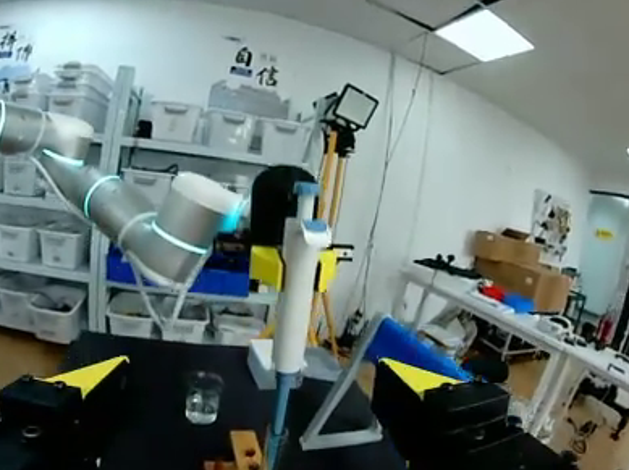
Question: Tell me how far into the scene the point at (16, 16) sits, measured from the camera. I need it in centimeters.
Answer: 152.1 centimeters.

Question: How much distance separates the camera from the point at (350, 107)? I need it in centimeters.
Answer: 177.7 centimeters.

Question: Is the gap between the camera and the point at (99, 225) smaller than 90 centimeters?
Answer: Yes.

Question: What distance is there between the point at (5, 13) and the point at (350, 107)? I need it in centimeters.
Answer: 292.7 centimeters.

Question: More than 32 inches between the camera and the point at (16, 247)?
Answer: Yes.

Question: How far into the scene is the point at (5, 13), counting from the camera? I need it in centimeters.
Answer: 146.2 centimeters.

